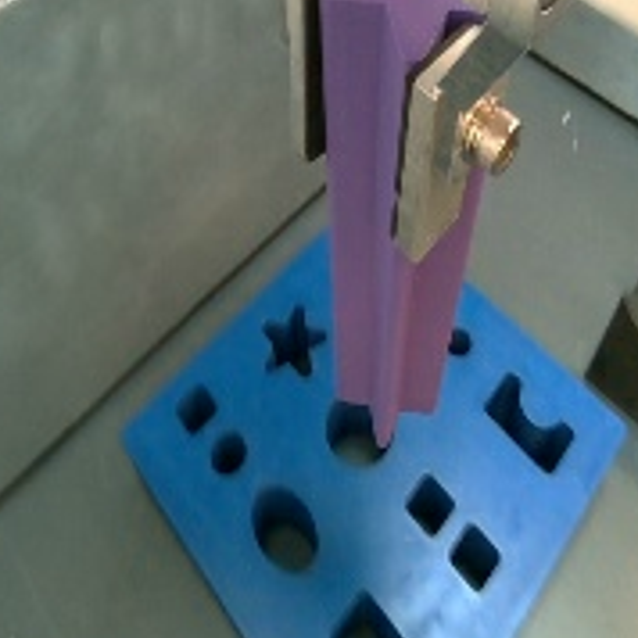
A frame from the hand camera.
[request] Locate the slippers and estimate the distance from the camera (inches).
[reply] I'd need a view that shows the slippers, and this one doesn't.
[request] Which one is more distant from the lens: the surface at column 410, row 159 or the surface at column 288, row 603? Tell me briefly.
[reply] It would be the surface at column 288, row 603.
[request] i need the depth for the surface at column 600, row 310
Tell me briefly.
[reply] 17.4 inches, roughly.
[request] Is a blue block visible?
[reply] Yes
